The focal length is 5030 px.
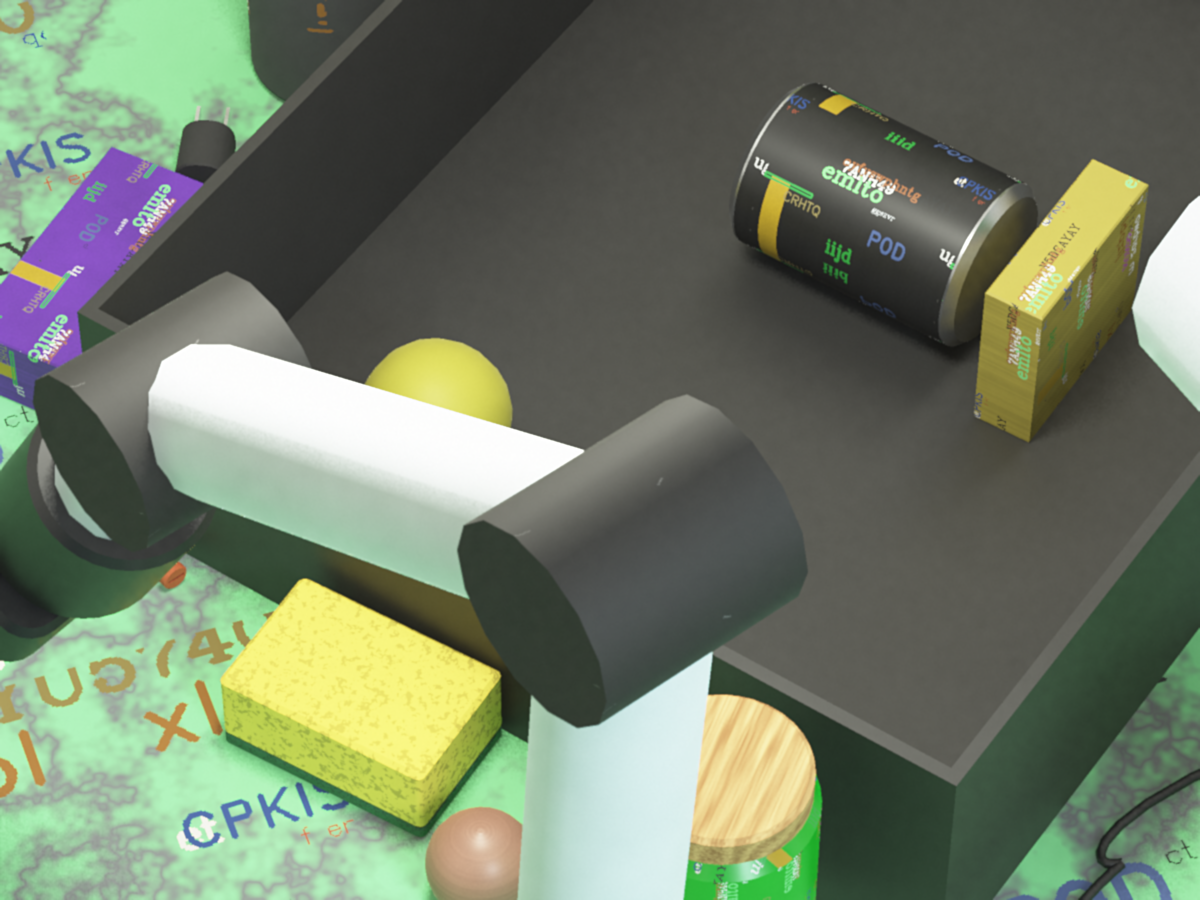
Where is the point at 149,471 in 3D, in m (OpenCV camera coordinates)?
(-0.140, 0.007, 1.565)

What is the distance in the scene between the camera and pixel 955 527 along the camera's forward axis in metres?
2.032

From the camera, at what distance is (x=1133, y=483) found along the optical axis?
2.047 meters

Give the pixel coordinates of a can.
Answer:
(879, 211)

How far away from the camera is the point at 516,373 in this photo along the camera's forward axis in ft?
6.835

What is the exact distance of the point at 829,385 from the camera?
6.823 feet

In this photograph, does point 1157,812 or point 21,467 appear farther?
point 1157,812

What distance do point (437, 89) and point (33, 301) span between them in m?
0.197

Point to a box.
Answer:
[1060, 300]

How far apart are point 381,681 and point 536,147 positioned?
0.322 meters

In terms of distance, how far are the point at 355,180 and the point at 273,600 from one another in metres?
0.195

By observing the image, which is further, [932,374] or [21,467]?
[932,374]

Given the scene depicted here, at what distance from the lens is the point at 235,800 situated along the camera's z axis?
194.9cm

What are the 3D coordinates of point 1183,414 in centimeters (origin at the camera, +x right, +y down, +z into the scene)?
(24.0, -1.5, 207.0)

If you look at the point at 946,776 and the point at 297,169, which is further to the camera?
the point at 297,169

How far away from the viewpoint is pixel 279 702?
1.928 meters

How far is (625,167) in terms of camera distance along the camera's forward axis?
215.7cm

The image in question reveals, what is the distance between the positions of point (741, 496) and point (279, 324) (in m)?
0.296

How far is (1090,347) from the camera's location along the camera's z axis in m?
2.077
